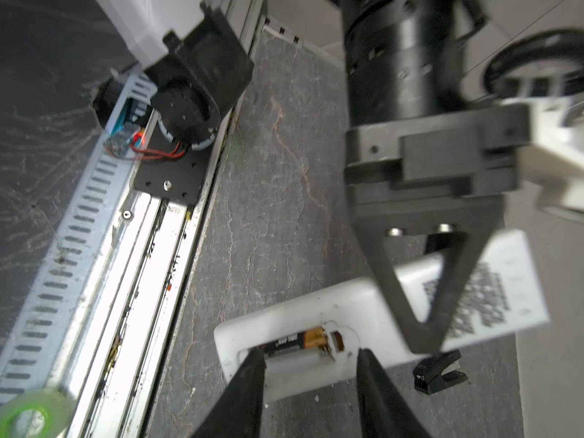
Leave the rightmost of the two items and take the other. Which one gets taken, the white remote control located at (356, 315) or the metal rail located at (102, 265)? the metal rail
If something were placed exactly halfway between the white remote control located at (356, 315) and the metal rail located at (102, 265), would it appear to the left of the white remote control located at (356, 315)? yes
Would `dist(the metal rail located at (102, 265)) > dist(the batteries located at (299, 343))` evaluate to true, with dist measured from the camera? yes
